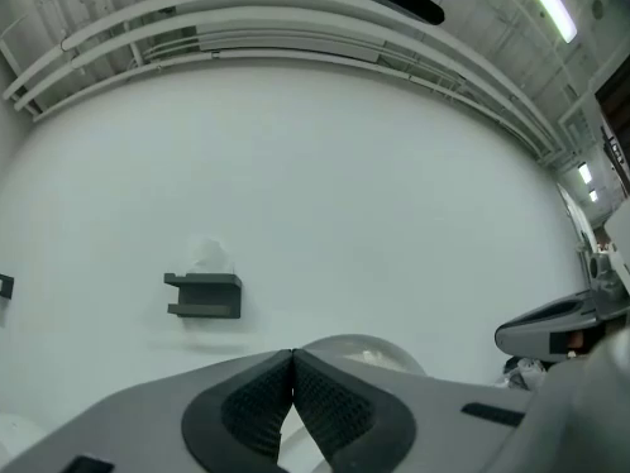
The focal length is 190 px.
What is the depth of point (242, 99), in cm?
75.6
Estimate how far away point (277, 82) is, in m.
0.838
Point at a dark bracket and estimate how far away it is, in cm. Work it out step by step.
Pixel: (201, 295)
Edge pixels: (203, 272), (203, 318)
Size in the image = 318 - 272 = 46 px
Actual size ≈ 9.9 cm
Distance = focal length * actual size / size in the image = 190 * 9.9 / 46 = 40.9 cm
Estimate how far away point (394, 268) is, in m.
0.533
